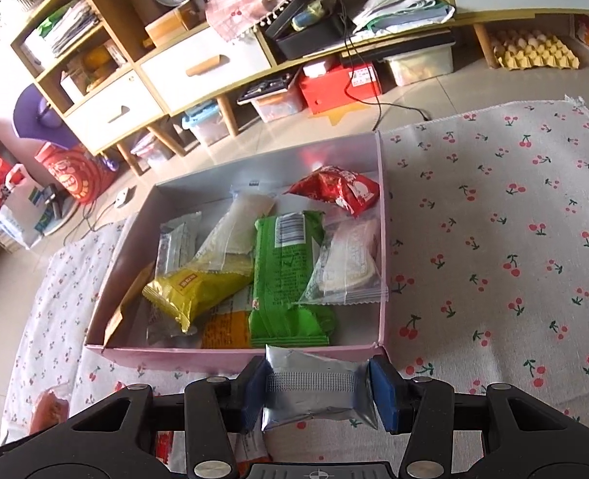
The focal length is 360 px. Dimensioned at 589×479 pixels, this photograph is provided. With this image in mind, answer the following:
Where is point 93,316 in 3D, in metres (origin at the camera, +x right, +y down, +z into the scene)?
(-0.180, 0.063, 0.283)

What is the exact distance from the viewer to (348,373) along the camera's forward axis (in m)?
0.117

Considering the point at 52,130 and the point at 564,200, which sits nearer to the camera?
the point at 564,200

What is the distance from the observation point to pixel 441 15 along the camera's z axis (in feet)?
2.532

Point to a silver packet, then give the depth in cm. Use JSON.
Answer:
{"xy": [314, 391], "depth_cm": 11.5}

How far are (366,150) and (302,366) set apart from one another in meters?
0.235

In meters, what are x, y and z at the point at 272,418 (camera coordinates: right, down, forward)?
(-0.008, 0.062, 0.115)

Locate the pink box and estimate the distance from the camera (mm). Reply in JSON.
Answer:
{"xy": [173, 359], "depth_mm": 242}

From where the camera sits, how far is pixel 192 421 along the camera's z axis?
2.75 inches

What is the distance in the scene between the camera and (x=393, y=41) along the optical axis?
881mm

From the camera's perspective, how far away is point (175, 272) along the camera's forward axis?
0.277 metres

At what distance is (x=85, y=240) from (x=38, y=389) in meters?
0.233

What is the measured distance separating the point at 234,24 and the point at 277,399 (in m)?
1.002

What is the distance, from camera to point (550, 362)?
167 mm

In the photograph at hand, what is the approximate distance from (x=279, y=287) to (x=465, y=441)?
145 mm

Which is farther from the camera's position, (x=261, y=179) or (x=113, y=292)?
(x=261, y=179)

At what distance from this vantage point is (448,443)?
5.8cm

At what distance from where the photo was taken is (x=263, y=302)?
225mm

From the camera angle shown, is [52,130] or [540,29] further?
[52,130]
